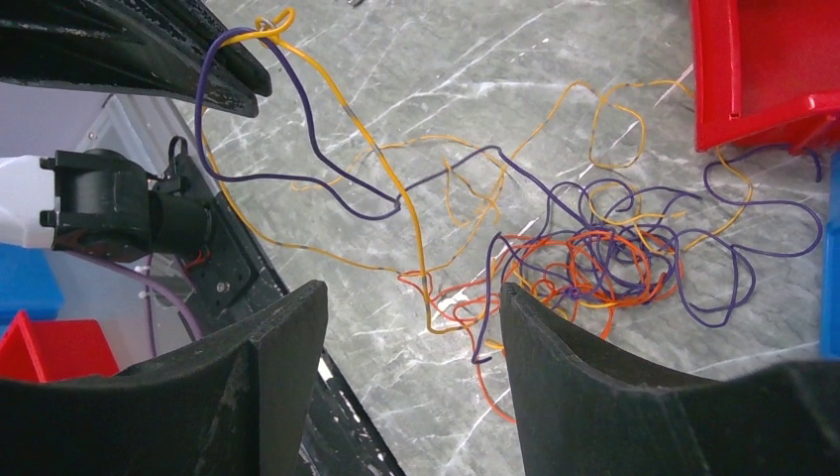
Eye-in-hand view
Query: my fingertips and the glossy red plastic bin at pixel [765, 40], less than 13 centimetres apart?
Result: no
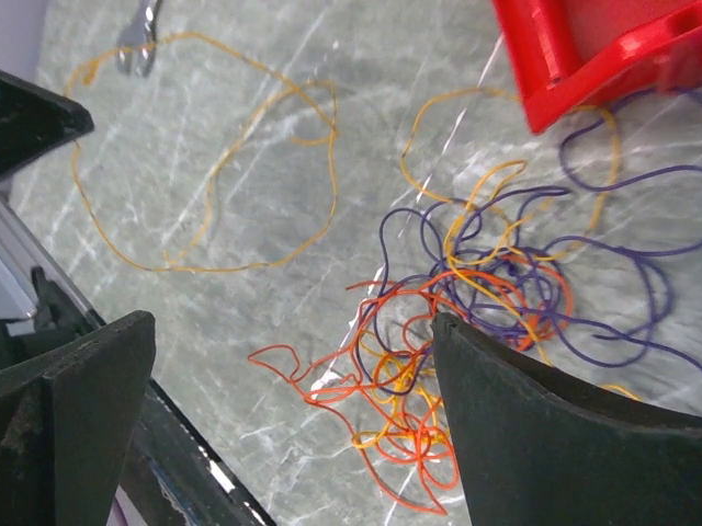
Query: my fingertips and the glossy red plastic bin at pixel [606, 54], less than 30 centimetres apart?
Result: yes
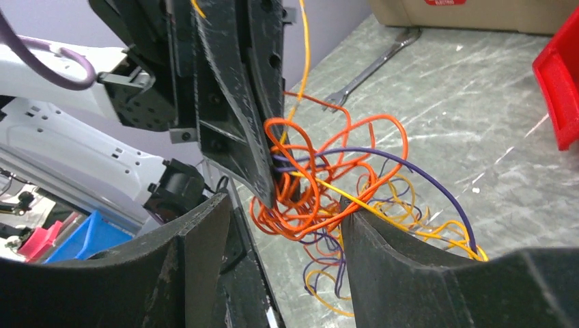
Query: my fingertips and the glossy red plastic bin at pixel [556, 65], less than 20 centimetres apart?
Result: no
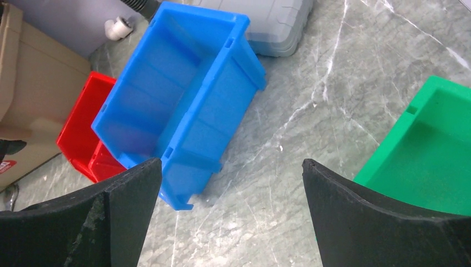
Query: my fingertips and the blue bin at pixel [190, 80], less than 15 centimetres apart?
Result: no
